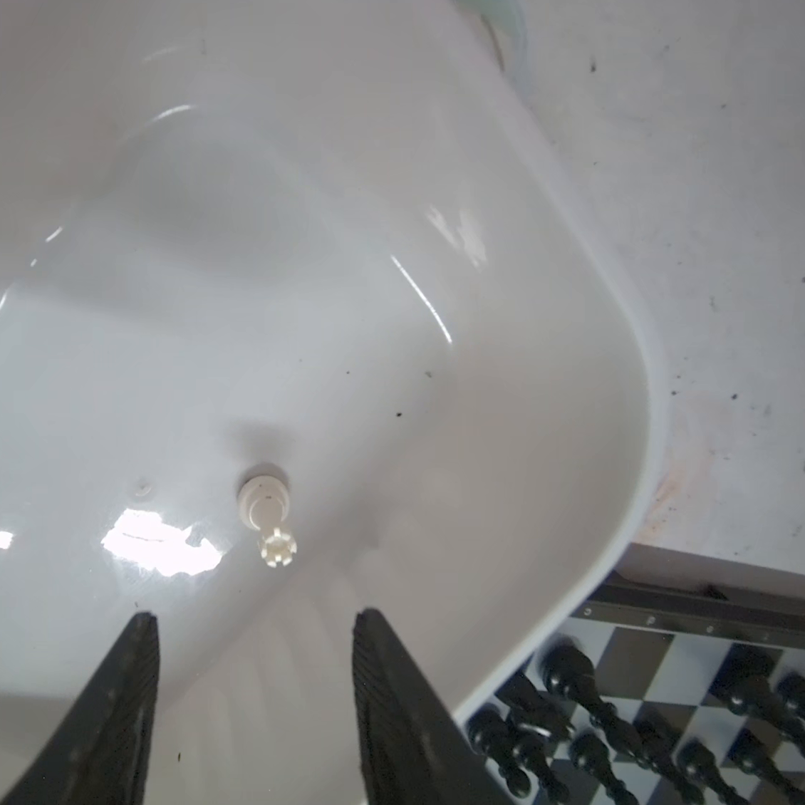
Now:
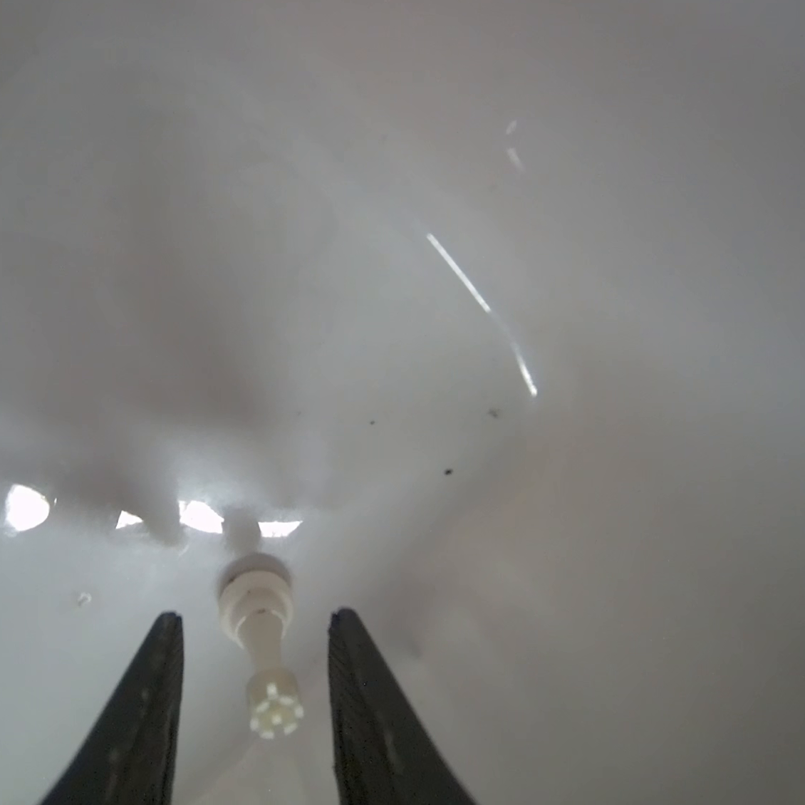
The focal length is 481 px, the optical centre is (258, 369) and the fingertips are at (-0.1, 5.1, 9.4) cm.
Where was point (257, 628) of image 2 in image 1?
[265, 509]
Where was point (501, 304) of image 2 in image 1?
[433, 300]
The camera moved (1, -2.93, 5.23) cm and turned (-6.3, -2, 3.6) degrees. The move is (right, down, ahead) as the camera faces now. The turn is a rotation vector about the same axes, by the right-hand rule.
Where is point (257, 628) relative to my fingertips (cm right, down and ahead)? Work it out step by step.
Match in image 1: (265, 509)
Lens distortion: small
Corrected for the turn = (265, 509) rotated by (6.3, 2, -3.6) degrees = (288, 452)
Shift in y = 452 - 628 = -176 px
Pixels from centre = 452 - 369 = 83 px
Depth = (focal length · move down - pixels from centre · move ahead) / shift = (481 · (-2.93) - 83 · 5.23) / (-176) = (-1409.33 - 434.09) / (-176) = -1843.42 / (-176) = 10.5 cm
Right of the camera ≈ 0.0 cm
Down from the camera ≈ 5.3 cm
From the fingertips = (right, down, depth) - fingertips = (0.0, 5.3, 10.5) - (-0.1, 5.1, 9.4) = (0.1, 0.2, 1.1) cm
Would closing now pinch that exact spot? maybe
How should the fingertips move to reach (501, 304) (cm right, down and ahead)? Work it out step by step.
Match in image 1: (433, 300)
Lens distortion: small
Corrected for the turn = (433, 300) rotated by (6.3, 2, -3.6) degrees = (450, 232)
Shift in y = 232 - 304 = -72 px
Pixels from centre = 232 - 369 = -137 px
Depth = (focal length · move down - pixels from centre · move ahead) / shift = (481 · (-2.93) - (-137) · 5.23) / (-72) = (-1409.33 - (-716.51)) / (-72) = -692.82 / (-72) = 9.6 cm
Right of the camera = (x - centre x) · depth / focal length = (501 - 258) · 9.6 / 481 = 4.8 cm
Down from the camera = (y - centre y) · depth / focal length = (304 - 369) · 9.6 / 481 = -1.3 cm
From the fingertips = (right, down, depth) - fingertips = (4.8, -1.3, 9.6) - (-0.1, 5.1, 9.4) = (4.9, -6.4, 0.2) cm
Would closing now pinch that exact spot? no
